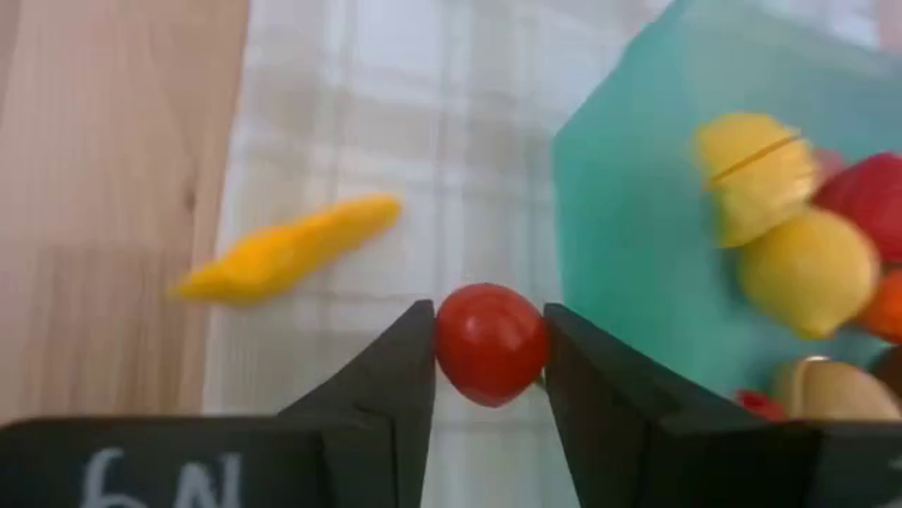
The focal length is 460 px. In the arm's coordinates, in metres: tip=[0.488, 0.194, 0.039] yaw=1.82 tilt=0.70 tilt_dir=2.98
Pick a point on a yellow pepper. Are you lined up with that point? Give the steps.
Yellow pepper: pixel (286, 249)
Spot straight below the gripper: (493, 328)
Offset right in the image ~ -0.050 m
Offset up in the image ~ 0.020 m
Image right, in the arm's axes = (cos(yaw), sin(yaw)) = (cos(1.82), sin(1.82)) = (-0.247, 0.969)
Image up, in the arm's axes = (-sin(yaw), cos(yaw)) = (-0.969, -0.247)
Move = offset right * image right + offset up * image up = -0.050 * (-0.247, 0.969) + 0.020 * (-0.969, -0.247) = (-0.007, -0.053) m
New position = tip + move = (0.488, 0.194) + (-0.007, -0.053) = (0.481, 0.141) m
Distance to move = sqrt((-0.007)**2 + (-0.053)**2) = 0.053 m
Lined up (within 0.02 m)? 0.053 >= 0.02, so no
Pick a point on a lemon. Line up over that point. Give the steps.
Lemon: pixel (809, 267)
Spot straight below the gripper: (493, 328)
Offset right in the image ~ 0.137 m
Offset up in the image ~ 0.029 m
Image right, in the arm's axes = (cos(yaw), sin(yaw)) = (cos(1.82), sin(1.82)) = (-0.247, 0.969)
Image up, in the arm's axes = (-sin(yaw), cos(yaw)) = (-0.969, -0.247)
Move = offset right * image right + offset up * image up = 0.137 * (-0.247, 0.969) + 0.029 * (-0.969, -0.247) = (-0.062, 0.126) m
New position = tip + move = (0.488, 0.194) + (-0.062, 0.126) = (0.426, 0.320) m
Distance to move = sqrt((-0.062)**2 + 0.126**2) = 0.140 m
Already lined up (within 0.02 m)? 0.140 >= 0.02, so no
